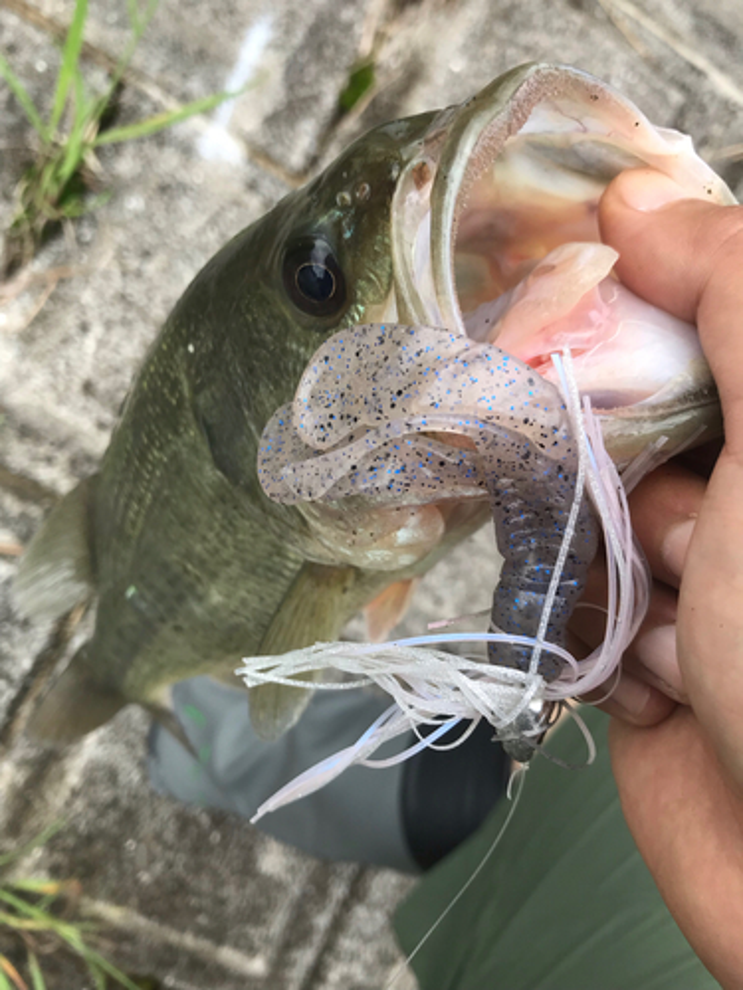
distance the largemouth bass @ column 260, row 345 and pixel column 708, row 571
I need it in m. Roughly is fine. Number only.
0.11
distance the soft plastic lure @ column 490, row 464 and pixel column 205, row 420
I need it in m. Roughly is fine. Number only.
0.10
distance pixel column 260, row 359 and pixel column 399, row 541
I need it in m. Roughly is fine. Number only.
0.05
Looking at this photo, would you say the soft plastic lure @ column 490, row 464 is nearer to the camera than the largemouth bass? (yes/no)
yes
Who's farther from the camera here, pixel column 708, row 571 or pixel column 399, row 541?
pixel column 399, row 541
